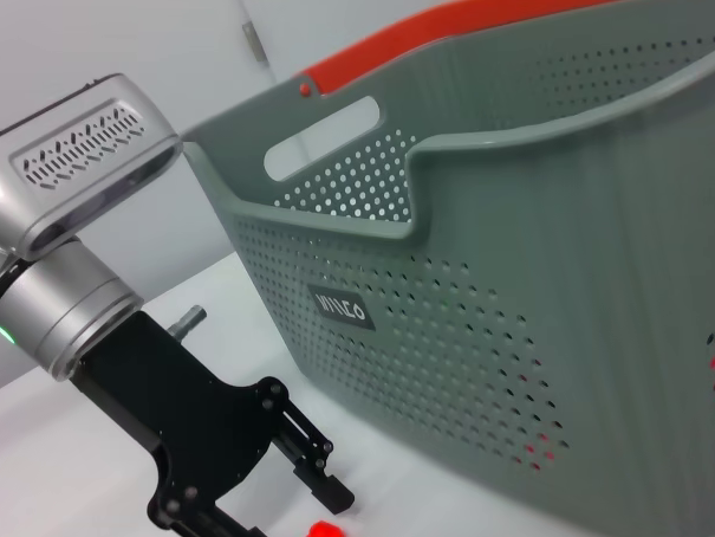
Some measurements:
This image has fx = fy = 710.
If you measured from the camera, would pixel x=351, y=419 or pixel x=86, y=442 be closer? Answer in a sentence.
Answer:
From the camera's viewpoint, the closer of pixel x=351, y=419 and pixel x=86, y=442 is pixel x=351, y=419.
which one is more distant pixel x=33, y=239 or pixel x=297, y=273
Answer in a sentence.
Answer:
From the camera's viewpoint, the farther of pixel x=33, y=239 and pixel x=297, y=273 is pixel x=297, y=273.
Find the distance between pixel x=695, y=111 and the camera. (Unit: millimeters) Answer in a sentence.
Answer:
Relative to the camera, pixel x=695, y=111 sits at a depth of 207 mm.
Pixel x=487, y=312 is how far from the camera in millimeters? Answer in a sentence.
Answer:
Along the camera's viewing axis, pixel x=487, y=312 is 274 mm out.
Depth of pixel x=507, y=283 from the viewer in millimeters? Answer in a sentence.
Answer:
From where the picture was taken, pixel x=507, y=283 is about 256 mm away.
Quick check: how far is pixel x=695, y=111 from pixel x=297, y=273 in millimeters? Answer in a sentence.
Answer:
The segment joining pixel x=695, y=111 and pixel x=297, y=273 has a length of 232 mm.
